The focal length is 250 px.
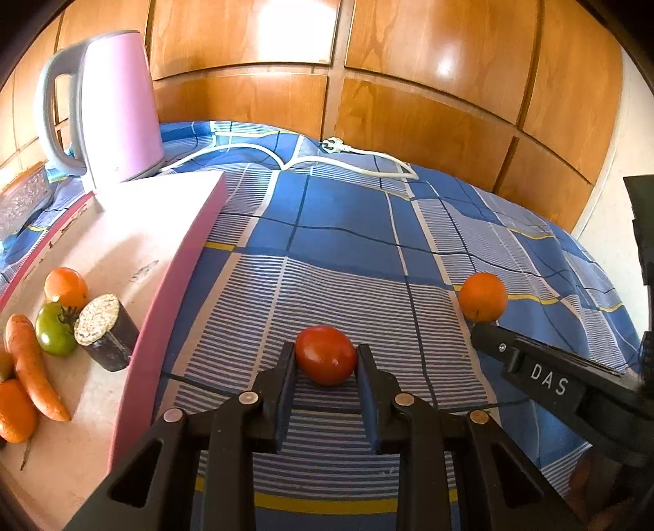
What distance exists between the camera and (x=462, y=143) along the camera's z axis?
381 millimetres

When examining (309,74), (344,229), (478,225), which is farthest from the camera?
(309,74)

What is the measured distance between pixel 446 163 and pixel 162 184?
47.9 centimetres

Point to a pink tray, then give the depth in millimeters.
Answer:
(164,294), 108 millimeters

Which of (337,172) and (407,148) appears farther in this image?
(407,148)

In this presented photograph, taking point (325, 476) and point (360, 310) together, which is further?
point (360, 310)

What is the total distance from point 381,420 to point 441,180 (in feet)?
1.378

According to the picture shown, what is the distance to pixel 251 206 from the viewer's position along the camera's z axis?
0.230 metres

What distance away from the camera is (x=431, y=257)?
220mm

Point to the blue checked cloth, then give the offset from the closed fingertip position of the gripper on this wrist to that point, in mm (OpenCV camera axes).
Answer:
[348, 228], offset (21, -86, 95)

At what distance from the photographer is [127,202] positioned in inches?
8.06

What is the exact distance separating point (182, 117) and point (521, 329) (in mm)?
611

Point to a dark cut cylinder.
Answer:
[106,337]

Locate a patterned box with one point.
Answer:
(25, 196)

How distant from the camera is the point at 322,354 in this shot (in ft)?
0.344

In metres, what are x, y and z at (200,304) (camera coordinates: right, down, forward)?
(-0.076, 0.012, 0.140)

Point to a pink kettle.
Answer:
[115,106]

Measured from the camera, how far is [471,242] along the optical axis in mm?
243

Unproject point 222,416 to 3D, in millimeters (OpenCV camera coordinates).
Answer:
(-31, 40, 64)

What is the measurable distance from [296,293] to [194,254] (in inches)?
2.96

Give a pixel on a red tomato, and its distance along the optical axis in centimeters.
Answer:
[326,355], 10.5 centimeters

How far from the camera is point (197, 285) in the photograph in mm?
150

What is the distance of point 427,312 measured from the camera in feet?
0.551
